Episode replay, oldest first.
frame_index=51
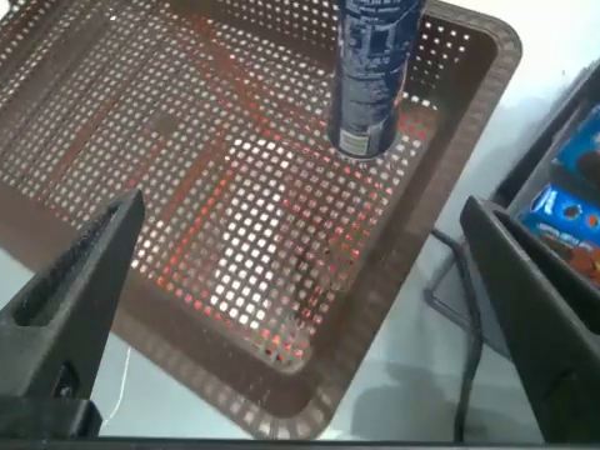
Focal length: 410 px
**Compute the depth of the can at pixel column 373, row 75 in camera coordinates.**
Roughly 25.4 cm.

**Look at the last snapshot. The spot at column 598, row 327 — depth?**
Close to 8.6 cm.

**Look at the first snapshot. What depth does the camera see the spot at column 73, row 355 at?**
Somewhere near 8.0 cm.

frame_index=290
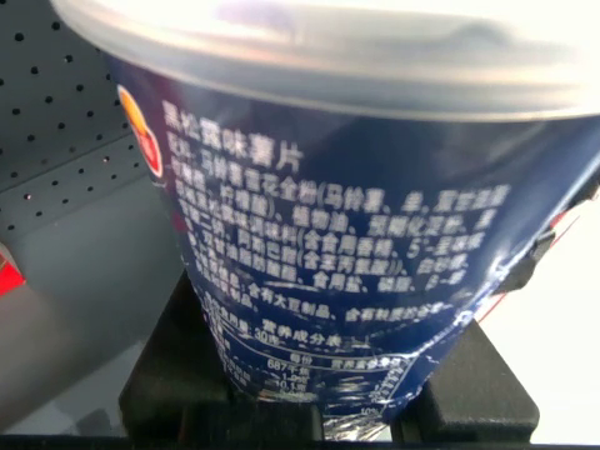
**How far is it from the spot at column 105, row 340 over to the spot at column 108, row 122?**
Around 17.2 cm.

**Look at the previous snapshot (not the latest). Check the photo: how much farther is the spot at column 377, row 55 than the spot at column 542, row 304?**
About 14.8 cm further away.

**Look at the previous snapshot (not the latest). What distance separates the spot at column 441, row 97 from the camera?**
I'd say 37.7 cm.

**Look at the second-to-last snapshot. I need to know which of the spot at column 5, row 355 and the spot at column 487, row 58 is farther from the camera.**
The spot at column 487, row 58 is farther.

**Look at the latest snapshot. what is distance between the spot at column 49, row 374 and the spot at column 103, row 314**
Estimated: 5.4 cm.

